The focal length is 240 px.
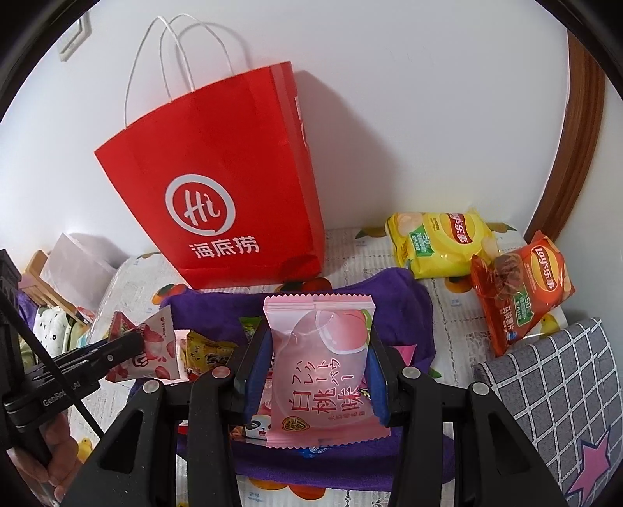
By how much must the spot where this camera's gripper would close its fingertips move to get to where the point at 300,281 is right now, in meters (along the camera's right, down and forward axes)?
(-0.022, -0.014, 0.209)

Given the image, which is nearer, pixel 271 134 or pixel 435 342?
pixel 271 134

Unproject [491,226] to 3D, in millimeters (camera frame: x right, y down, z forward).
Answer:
(335, -75, 363)

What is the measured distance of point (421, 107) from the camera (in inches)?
9.40

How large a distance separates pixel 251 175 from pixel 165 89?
0.205 m

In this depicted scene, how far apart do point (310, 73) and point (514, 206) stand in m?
0.428

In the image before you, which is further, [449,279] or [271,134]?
[449,279]

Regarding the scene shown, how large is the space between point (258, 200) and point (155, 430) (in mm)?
214

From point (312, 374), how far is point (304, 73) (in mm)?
297

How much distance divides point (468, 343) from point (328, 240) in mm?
260

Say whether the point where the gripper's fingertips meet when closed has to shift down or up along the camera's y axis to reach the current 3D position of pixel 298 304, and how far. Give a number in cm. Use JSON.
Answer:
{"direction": "up", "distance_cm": 1.9}

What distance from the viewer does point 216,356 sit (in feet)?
0.806

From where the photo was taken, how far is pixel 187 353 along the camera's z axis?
226mm

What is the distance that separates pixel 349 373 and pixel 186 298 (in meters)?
0.286

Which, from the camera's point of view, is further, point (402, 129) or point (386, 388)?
point (402, 129)

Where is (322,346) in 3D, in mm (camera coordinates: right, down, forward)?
(3, 36, 103)

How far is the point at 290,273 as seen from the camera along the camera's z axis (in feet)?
1.055

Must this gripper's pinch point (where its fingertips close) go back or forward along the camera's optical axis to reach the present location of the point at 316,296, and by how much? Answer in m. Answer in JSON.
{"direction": "back", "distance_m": 0.019}

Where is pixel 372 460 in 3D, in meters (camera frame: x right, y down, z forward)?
(0.055, 0.186, 0.169)

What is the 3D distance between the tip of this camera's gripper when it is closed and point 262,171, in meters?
0.151

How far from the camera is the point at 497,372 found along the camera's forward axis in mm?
180

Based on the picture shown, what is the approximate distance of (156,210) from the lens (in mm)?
232

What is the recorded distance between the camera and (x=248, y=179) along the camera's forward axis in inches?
8.20

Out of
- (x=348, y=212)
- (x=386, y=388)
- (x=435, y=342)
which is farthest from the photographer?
(x=348, y=212)

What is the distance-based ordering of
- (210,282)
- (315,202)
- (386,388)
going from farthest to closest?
(210,282) → (315,202) → (386,388)

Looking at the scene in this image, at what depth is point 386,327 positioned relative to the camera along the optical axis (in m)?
0.255

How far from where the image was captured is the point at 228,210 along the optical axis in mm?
234
